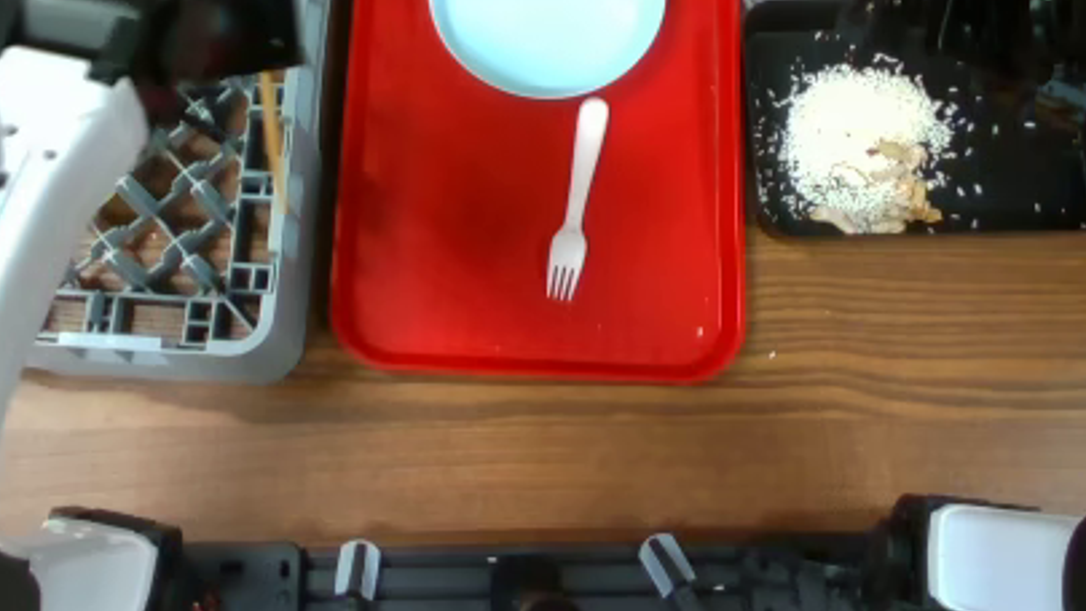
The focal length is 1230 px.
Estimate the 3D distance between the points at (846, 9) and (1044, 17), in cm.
13.2
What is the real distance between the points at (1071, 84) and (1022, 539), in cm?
23.1
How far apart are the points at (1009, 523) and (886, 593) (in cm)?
14.4
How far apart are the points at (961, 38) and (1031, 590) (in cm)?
26.4
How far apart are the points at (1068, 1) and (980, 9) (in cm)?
5.1
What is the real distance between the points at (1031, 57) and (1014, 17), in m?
0.021
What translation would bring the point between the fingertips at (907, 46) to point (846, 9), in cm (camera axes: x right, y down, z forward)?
-4.4, -2.0, -2.3
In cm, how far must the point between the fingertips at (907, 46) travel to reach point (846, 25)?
5.7
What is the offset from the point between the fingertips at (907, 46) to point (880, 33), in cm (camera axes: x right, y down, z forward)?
-4.5, 0.0, -9.0
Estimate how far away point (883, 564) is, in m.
0.711
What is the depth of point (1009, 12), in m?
0.605
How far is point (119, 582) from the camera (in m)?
0.637
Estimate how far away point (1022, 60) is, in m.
0.609
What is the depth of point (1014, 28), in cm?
60.2
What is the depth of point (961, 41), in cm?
61.6
